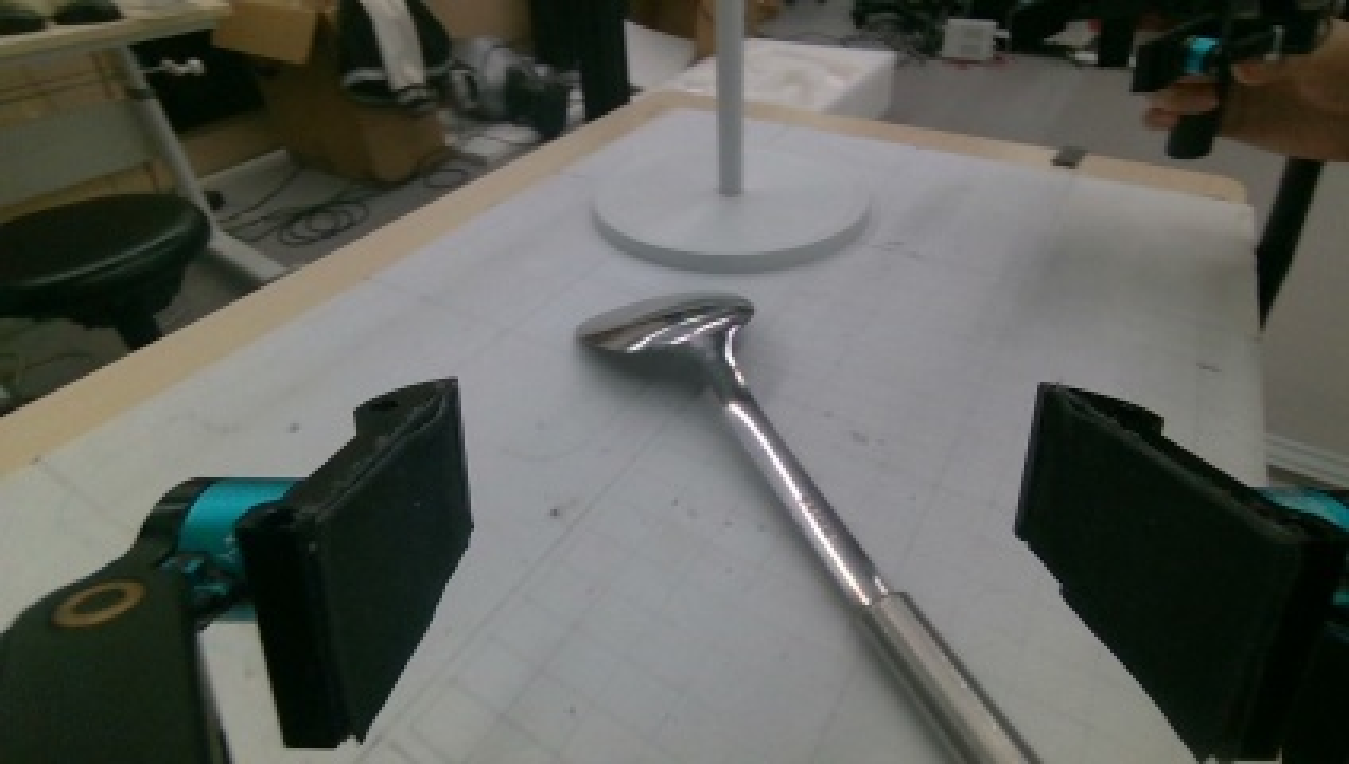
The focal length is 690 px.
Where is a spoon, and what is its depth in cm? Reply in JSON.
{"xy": [682, 326], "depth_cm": 36.3}
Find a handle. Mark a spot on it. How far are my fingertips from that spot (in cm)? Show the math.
Where the fingertips would meet: at (733, 427), depth ≈ 11.4 cm
Handle: at (975, 730), depth ≈ 22.0 cm
Ahead = object depth - fingertip depth = 22.0 - 11.4 = 10.6 cm
Right of the fingertips ≈ 8.7 cm
Down from the fingertips ≈ 10.4 cm
Total distance = sqrt(ahead^2 + right^2 + down^2) = sqrt(10.6^2 + 8.7^2 + 10.4^2) = 17.2 cm
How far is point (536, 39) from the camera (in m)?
3.135
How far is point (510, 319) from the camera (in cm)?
42.0
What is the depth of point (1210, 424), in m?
0.328
